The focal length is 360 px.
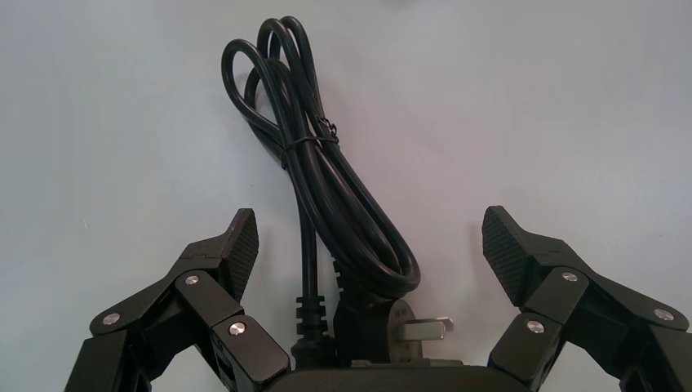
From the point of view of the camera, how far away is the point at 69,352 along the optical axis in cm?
16.7

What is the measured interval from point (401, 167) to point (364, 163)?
1.9 centimetres

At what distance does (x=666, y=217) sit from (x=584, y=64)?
91mm

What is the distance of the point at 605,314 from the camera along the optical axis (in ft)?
0.321

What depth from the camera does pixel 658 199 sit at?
0.159 m

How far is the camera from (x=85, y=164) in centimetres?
21.0

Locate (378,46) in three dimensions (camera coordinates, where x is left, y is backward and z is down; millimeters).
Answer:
(-19, -216, -93)

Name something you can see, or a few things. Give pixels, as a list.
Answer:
- black tied cable (326, 180)

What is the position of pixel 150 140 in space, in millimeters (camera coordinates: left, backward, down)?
(117, -211, -36)

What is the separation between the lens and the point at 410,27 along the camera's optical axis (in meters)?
0.219

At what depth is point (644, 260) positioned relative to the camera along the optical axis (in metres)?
0.150

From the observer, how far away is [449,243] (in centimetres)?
16.4

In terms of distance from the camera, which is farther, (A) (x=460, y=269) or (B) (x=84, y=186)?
(B) (x=84, y=186)

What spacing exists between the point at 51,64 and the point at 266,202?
204 mm

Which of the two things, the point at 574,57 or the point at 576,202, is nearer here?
the point at 576,202

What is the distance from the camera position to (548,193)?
0.167 m

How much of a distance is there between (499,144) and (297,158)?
0.104m

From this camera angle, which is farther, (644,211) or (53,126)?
(53,126)
